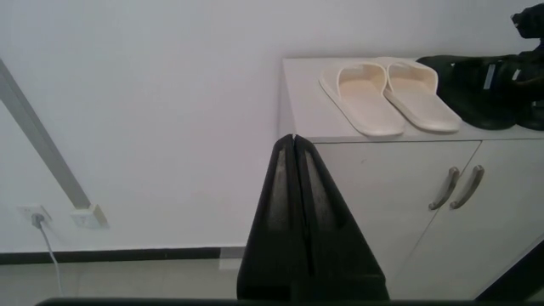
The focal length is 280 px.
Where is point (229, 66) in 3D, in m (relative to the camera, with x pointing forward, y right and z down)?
(0.499, -0.073, -0.163)

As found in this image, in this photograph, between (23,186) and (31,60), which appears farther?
(23,186)

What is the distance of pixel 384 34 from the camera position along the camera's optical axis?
1.602ft

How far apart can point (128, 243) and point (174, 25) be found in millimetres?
644

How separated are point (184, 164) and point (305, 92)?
1.196ft

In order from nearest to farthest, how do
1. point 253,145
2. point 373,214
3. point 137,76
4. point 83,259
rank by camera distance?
point 373,214, point 137,76, point 253,145, point 83,259

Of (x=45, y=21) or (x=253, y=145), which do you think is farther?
(x=253, y=145)

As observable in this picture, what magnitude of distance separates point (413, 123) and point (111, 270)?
0.912 meters

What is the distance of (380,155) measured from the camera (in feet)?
1.068

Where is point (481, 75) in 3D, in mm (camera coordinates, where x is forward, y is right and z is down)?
(360, 283, -108)

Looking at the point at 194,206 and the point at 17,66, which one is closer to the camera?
the point at 17,66

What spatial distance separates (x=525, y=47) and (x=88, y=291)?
4.001 feet

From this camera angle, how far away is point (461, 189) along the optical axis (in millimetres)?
380

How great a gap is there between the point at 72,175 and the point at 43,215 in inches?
7.48

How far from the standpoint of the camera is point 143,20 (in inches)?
17.40

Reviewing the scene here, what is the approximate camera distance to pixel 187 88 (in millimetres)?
518

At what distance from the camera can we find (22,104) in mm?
504

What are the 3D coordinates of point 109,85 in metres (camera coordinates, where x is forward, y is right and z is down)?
(0.502, -0.295, -0.130)

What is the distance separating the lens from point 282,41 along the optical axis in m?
0.480

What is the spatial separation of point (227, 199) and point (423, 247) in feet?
1.469

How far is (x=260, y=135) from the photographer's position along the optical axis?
591 mm

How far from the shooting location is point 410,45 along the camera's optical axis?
50.4cm

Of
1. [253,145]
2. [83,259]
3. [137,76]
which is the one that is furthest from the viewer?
[83,259]
